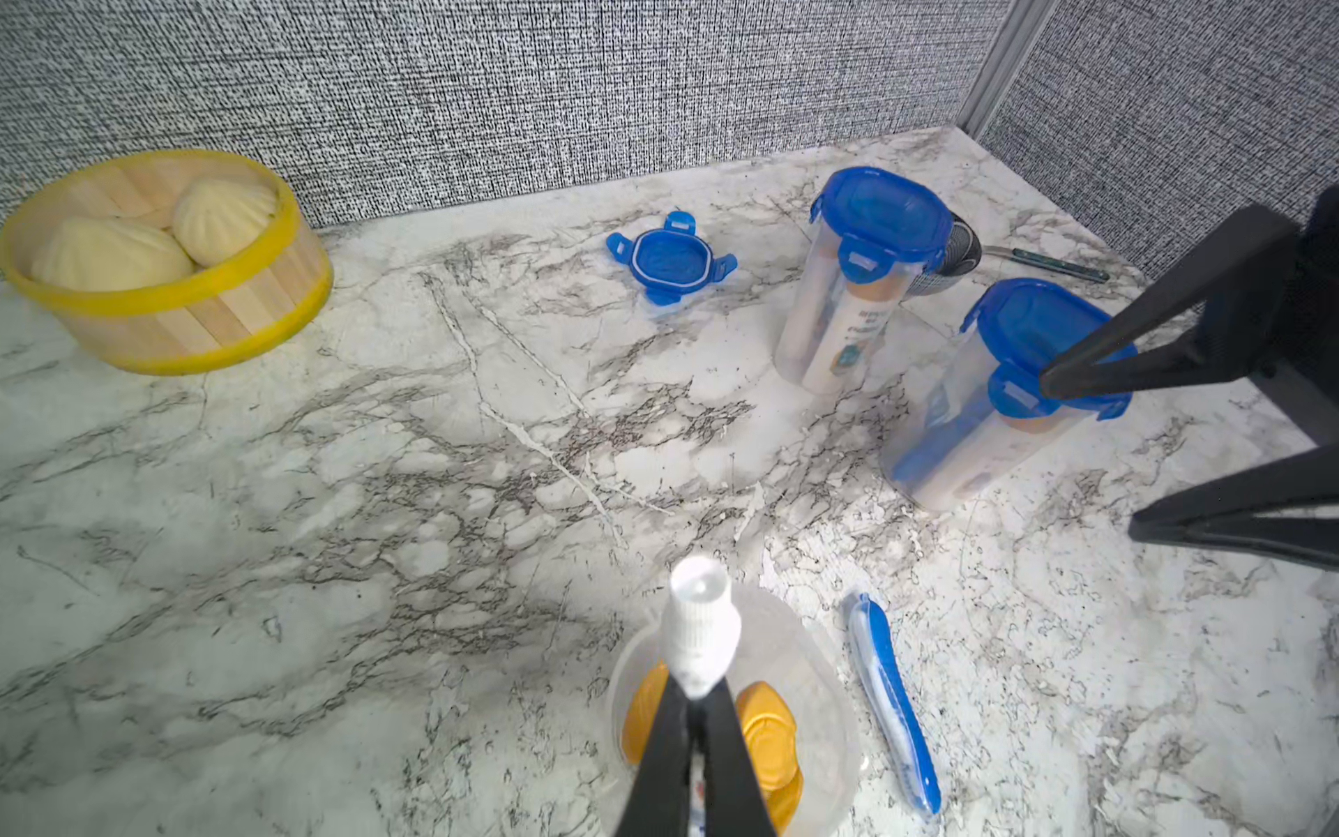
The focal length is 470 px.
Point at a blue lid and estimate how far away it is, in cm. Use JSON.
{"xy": [890, 219], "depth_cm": 29.1}
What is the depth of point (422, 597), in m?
0.274
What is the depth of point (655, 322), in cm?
41.3
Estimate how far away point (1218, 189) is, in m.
0.538
